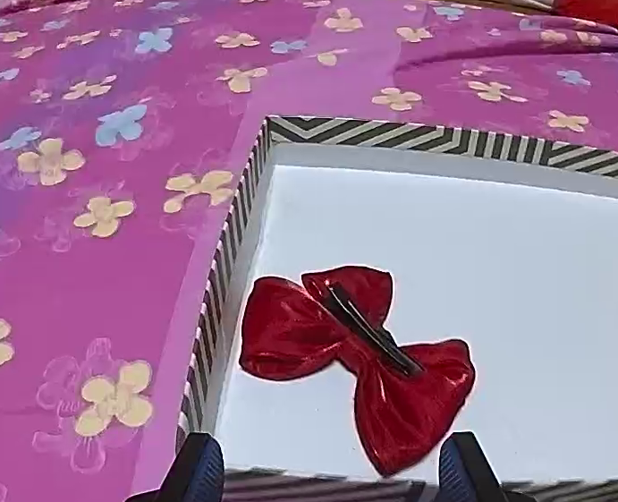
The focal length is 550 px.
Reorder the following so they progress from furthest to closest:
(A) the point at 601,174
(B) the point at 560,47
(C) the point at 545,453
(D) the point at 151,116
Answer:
(B) the point at 560,47 > (D) the point at 151,116 > (A) the point at 601,174 > (C) the point at 545,453

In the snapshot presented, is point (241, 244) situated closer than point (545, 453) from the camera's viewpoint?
No

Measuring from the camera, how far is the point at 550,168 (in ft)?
1.083

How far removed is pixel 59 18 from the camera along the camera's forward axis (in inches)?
24.77

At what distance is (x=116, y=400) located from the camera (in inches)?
8.86

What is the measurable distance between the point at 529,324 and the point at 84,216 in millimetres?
261

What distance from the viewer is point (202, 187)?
1.112ft

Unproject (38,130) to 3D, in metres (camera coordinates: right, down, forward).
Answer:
(-0.219, -0.101, 0.401)

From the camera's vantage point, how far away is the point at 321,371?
0.235 metres

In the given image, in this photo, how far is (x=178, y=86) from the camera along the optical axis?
444mm

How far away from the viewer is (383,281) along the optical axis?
0.263 meters

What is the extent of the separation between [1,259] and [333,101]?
26.4 cm

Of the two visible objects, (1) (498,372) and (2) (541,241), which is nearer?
(1) (498,372)

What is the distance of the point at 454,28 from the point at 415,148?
0.281m

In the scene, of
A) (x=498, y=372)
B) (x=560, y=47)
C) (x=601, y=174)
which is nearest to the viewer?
(x=498, y=372)

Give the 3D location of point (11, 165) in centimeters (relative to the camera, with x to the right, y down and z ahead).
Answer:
(-20.9, -6.4, 34.4)

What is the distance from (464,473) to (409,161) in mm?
264

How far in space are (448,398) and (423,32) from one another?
0.433 metres

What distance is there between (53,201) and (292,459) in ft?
0.766

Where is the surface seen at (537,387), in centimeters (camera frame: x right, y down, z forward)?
(10.3, 6.0, 22.9)

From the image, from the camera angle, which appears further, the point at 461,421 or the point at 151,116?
the point at 151,116

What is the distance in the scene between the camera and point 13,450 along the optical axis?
0.668ft

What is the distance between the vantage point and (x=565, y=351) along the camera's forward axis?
0.799ft
